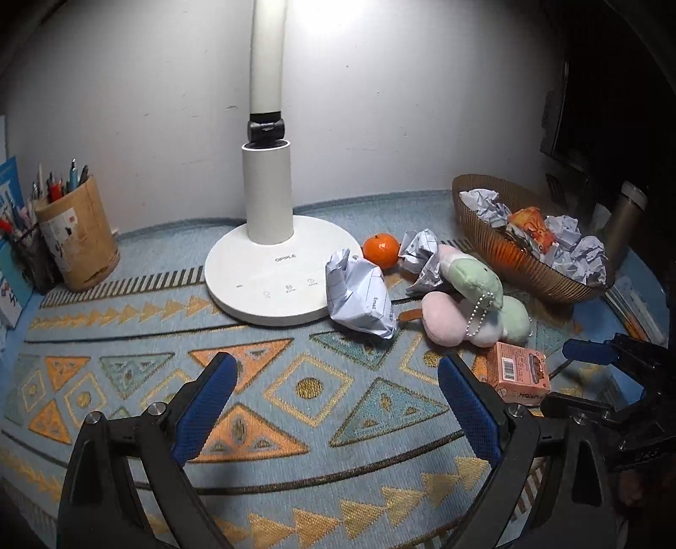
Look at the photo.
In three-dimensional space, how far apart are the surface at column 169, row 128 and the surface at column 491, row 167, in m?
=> Approximately 0.470 metres.
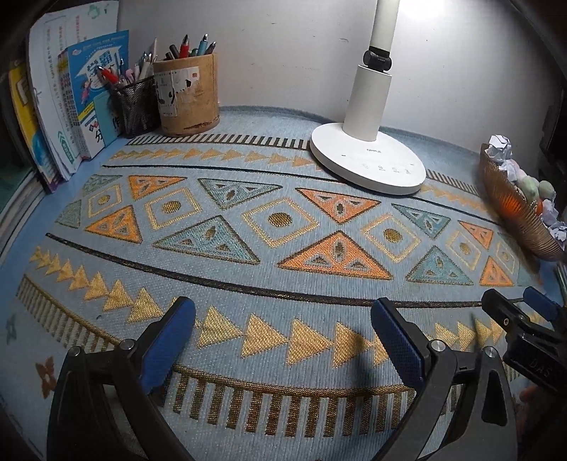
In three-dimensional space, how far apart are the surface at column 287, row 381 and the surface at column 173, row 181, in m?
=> Approximately 0.207 metres.
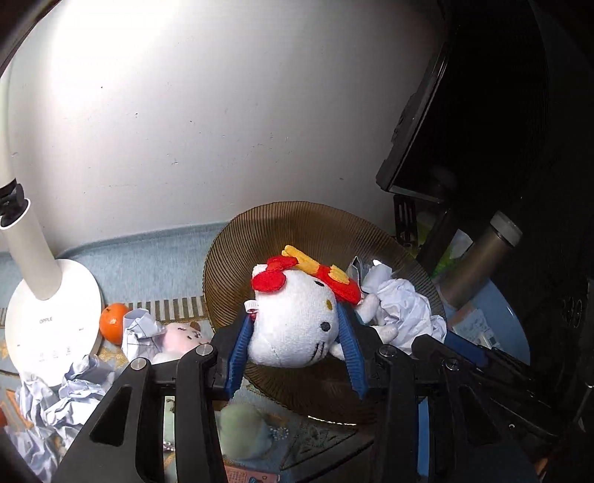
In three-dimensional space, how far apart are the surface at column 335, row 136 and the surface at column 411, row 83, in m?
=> Approximately 0.150 metres.
